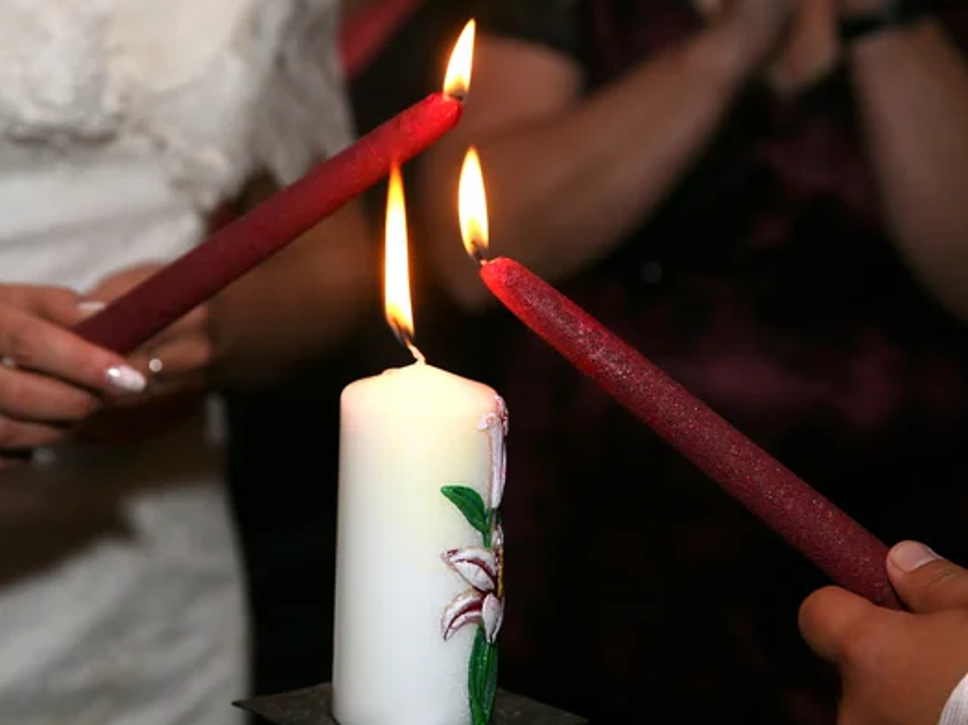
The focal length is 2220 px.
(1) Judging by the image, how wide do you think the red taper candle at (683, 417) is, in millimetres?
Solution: 21
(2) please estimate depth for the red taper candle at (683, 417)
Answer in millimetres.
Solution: 917
